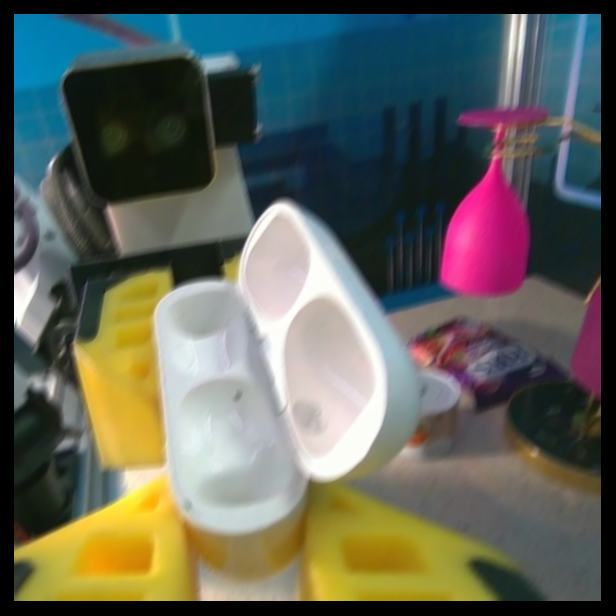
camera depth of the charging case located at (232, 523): 7 cm
